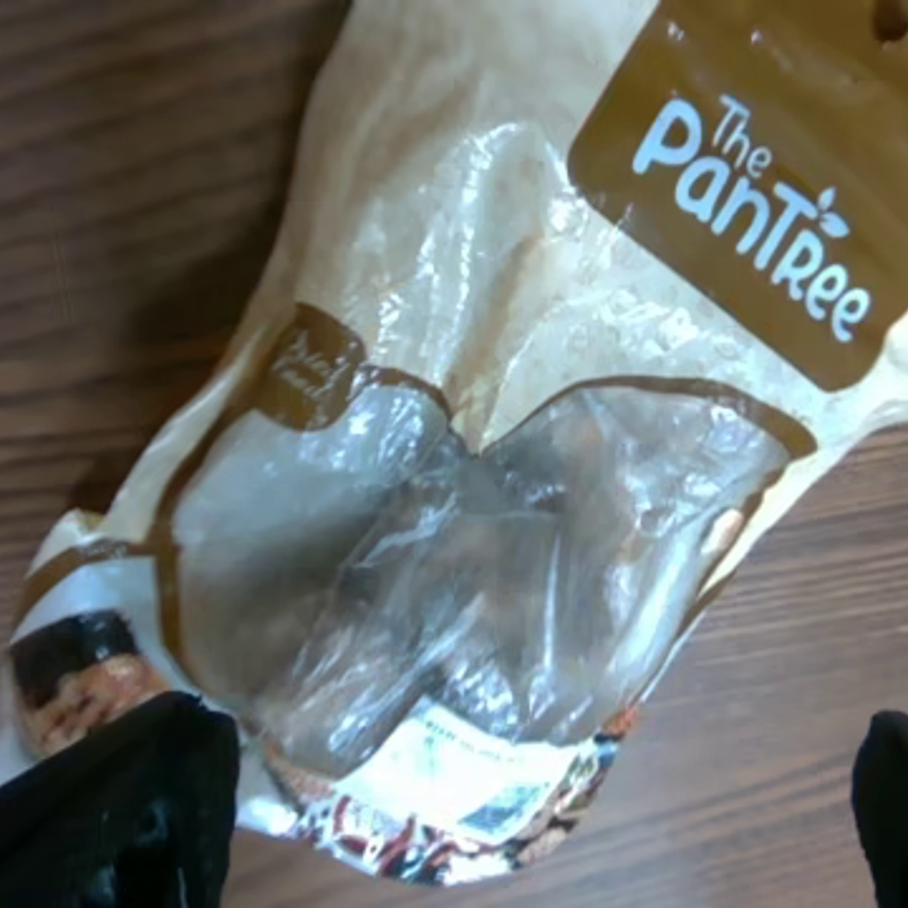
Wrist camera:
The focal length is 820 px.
Operator check: the beige pouch located at x=699, y=238 left or right of TCP?
Answer: Right.
Where is the beige pouch located at x=699, y=238 vertically relative to where my hand is pointing, in the wrist camera image?
Answer: Up 4.5 centimetres.
Compute the distance along the gripper's forward axis from the finger tips to the beige pouch located at x=699, y=238.
Answer: 6.5 centimetres.
